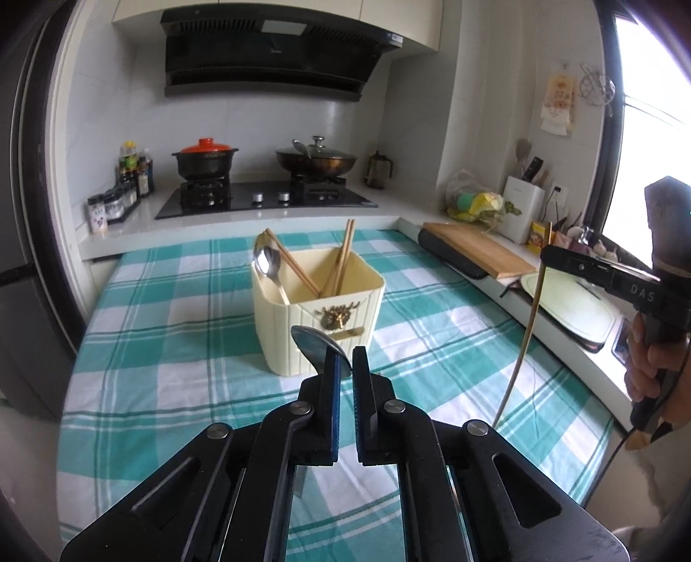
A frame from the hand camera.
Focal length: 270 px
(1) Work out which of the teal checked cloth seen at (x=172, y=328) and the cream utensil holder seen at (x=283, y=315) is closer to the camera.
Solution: It looks like the cream utensil holder is nearer.
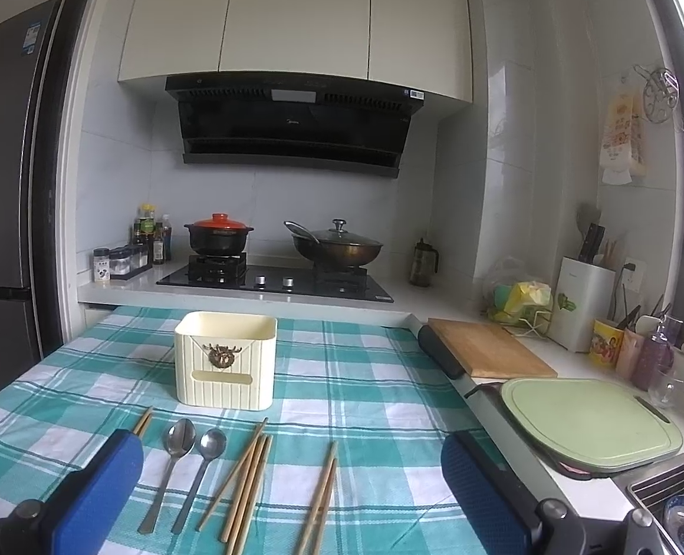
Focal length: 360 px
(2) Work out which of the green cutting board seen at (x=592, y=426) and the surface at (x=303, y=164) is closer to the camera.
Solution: It looks like the green cutting board seen at (x=592, y=426) is nearer.
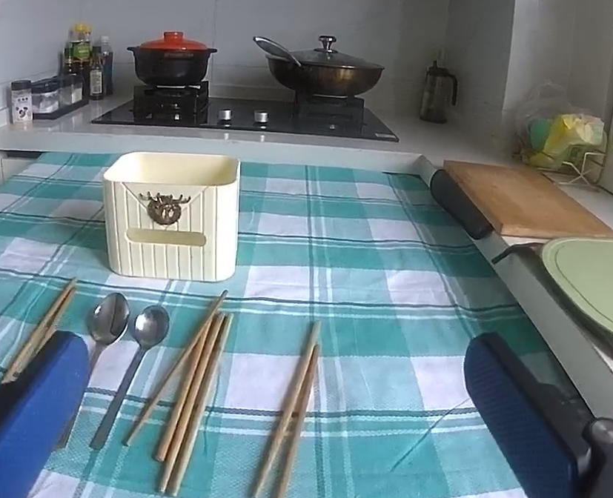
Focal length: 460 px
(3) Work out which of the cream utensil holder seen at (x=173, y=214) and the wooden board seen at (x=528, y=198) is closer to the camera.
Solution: It looks like the cream utensil holder is nearer.
